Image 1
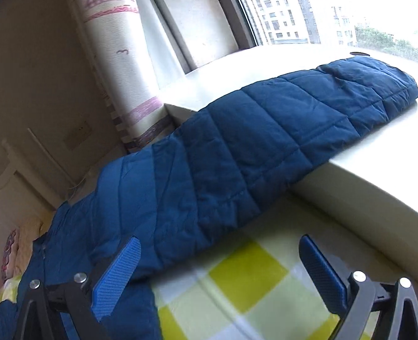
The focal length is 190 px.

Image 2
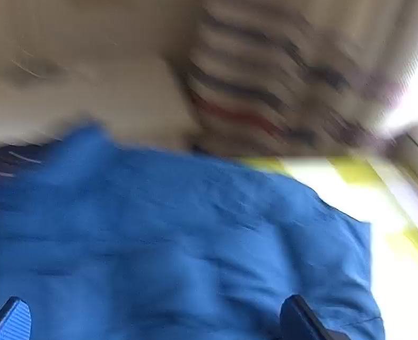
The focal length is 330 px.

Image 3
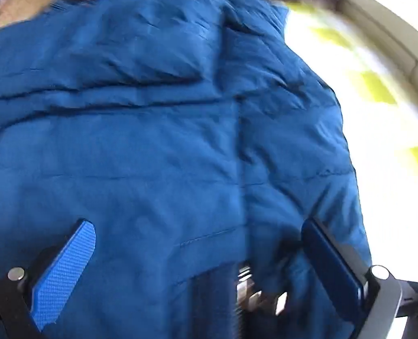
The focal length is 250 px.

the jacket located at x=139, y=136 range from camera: 5.4 inches
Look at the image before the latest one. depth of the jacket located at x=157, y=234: 7.5 inches
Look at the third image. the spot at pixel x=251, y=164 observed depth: 5.0 inches
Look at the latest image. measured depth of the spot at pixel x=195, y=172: 5.0 inches
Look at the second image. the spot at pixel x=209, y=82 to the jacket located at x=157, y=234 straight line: 22.9 inches
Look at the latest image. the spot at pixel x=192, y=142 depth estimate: 5.3 inches
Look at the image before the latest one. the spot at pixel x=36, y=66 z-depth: 31.8 inches
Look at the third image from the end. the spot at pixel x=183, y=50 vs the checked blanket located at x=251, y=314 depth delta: 15.9 inches
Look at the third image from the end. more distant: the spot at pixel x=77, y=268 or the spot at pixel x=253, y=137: The spot at pixel x=77, y=268
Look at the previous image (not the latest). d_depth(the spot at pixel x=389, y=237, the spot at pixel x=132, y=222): 2.8 inches
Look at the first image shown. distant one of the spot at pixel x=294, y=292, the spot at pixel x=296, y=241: The spot at pixel x=296, y=241
